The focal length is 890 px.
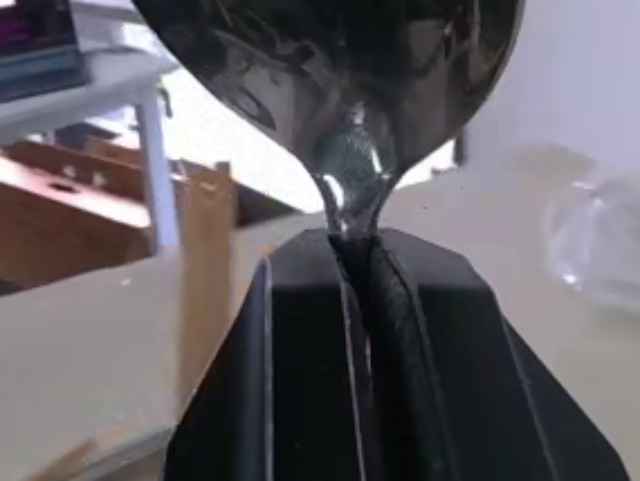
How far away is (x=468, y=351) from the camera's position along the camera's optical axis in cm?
7.4

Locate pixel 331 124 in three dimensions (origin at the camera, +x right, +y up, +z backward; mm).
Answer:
(1, 14, -106)

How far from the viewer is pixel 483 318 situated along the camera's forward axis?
0.265 feet

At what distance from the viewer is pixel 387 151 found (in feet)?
0.346

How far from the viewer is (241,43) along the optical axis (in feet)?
0.360

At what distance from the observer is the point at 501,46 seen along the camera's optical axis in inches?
4.23

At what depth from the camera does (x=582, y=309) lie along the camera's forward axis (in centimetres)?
59.7

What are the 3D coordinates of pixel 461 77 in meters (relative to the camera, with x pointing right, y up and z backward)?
(0.016, 0.019, -0.104)

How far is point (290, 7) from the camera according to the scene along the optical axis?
107 millimetres

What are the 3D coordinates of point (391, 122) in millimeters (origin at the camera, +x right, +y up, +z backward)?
(8, 14, -104)

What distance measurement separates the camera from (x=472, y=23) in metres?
0.102

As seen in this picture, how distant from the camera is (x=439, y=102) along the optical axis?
0.105 m
